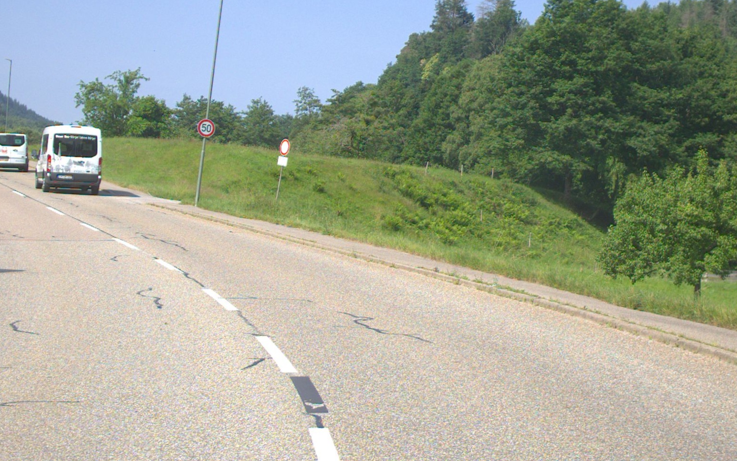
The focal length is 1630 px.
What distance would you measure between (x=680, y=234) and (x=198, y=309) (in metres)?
30.8

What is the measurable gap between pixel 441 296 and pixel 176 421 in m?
11.1

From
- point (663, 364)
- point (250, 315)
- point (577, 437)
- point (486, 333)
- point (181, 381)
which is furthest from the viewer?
point (250, 315)

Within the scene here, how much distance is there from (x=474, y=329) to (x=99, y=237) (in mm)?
17120

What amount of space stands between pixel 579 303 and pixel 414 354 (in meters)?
5.19

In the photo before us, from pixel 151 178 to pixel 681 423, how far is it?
193ft

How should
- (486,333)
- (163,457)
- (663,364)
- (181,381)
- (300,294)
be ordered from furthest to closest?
(300,294) > (486,333) > (663,364) > (181,381) > (163,457)

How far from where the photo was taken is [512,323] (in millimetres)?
18226

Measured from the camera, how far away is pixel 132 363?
14.2 m

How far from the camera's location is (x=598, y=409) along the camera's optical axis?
11.6 meters

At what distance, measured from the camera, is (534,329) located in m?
17.6

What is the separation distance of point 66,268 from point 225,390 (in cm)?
1348

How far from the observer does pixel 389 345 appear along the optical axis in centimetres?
1579

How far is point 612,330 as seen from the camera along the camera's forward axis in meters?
17.6

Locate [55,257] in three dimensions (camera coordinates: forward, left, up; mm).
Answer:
(27426, 5259, -462)

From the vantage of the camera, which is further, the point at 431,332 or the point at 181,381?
the point at 431,332

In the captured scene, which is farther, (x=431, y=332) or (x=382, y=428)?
(x=431, y=332)

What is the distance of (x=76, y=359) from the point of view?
568 inches

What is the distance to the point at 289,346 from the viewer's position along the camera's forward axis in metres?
15.7

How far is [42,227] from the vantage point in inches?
1444

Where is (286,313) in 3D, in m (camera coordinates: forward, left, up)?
(18.97, 0.95, -0.96)

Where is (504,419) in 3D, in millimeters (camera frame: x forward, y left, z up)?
(11127, -925, -1273)

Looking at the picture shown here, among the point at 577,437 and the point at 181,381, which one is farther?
the point at 181,381
